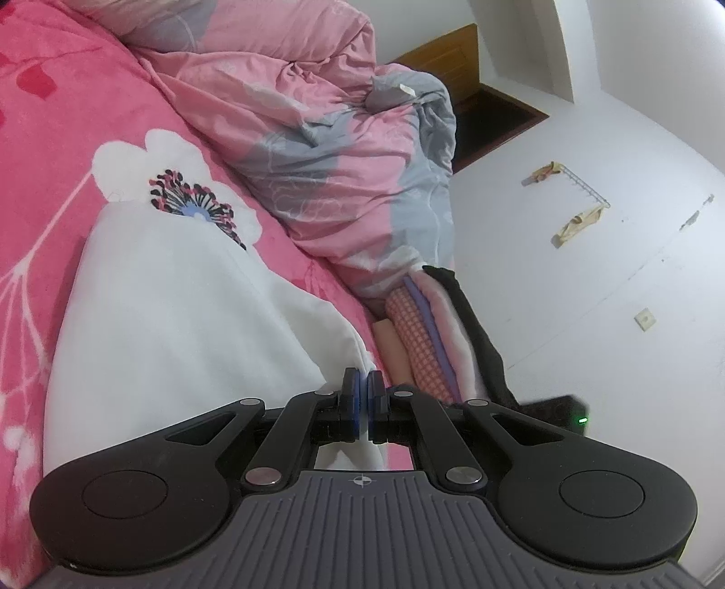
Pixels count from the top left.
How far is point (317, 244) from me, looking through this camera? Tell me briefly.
Approximately 519 millimeters.
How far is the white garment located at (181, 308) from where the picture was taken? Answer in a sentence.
I'd say 130 millimeters.
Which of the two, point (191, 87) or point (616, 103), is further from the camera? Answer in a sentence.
Point (616, 103) sits farther back.
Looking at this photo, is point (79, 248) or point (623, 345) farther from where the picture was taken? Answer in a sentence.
I think point (623, 345).
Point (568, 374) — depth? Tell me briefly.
About 1195 millimeters from the camera.
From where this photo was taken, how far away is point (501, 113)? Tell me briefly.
2103 millimeters from the camera.
